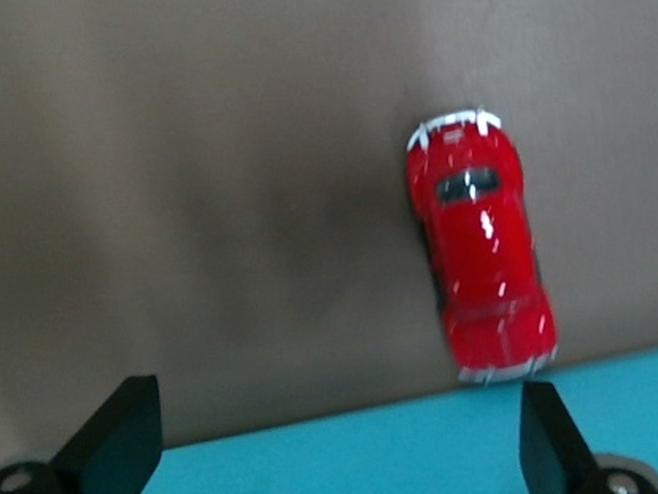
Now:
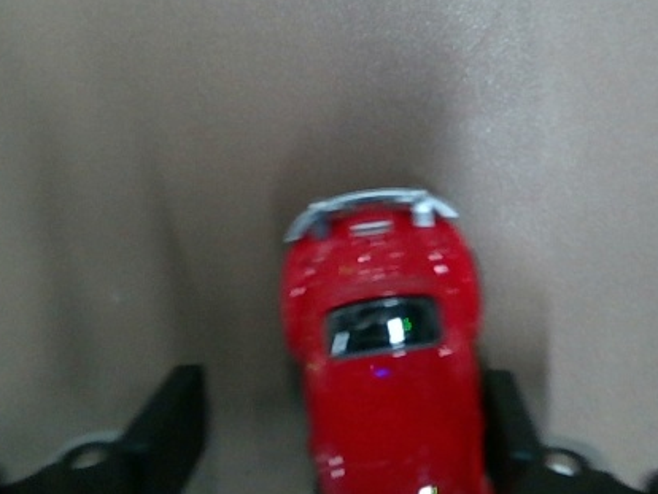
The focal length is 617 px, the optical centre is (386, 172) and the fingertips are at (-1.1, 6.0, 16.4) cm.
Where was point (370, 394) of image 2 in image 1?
[466, 225]
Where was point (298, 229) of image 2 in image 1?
[412, 141]
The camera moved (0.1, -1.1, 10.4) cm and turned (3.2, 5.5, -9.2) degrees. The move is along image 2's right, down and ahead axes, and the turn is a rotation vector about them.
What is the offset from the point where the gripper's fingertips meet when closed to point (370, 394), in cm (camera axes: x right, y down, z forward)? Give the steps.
In image 1: (466, 225)
Lens distortion: small
With the camera's turn undone = (466, 225) rotated by (-3.2, -5.5, 9.2) degrees = (395, 267)
Disparity in y = 267 - 394 = -127 px
Pixels from centre = 267 - 172 = 95 px
Depth = (focal length × move down - pixels from centre × move ahead) / disparity = (617 × (-1.1) - 95 × 10.4) / (-127) = (-678.7 - 988) / (-127) = -1666.7 / (-127) = 13.1 cm
Right of the camera = (x - centre x) × depth / focal length = (370 - 386) × 13.1 / 617 = -0.3 cm
Down from the camera = (y - centre y) × depth / focal length = (394 - 172) × 13.1 / 617 = 4.7 cm
Offset = (right, down, depth) - fingertips = (-0.3, 4.7, 13.1) - (-1.1, 6.0, 16.4) = (0.8, -1.3, -3.3) cm
Is that point where the fingertips would close? maybe
